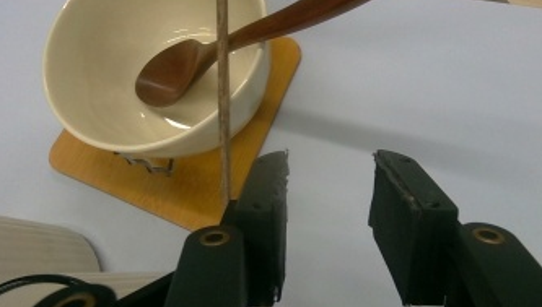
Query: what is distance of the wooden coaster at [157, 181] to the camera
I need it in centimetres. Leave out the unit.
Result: 23.1
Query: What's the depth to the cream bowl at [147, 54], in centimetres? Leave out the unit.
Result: 23.8
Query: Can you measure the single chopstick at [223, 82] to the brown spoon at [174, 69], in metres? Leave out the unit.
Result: 0.076
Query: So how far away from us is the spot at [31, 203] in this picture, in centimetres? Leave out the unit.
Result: 25.3
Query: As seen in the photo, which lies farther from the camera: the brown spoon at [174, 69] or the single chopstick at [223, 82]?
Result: brown spoon
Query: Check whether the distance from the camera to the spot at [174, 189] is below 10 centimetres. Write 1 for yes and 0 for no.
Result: 0
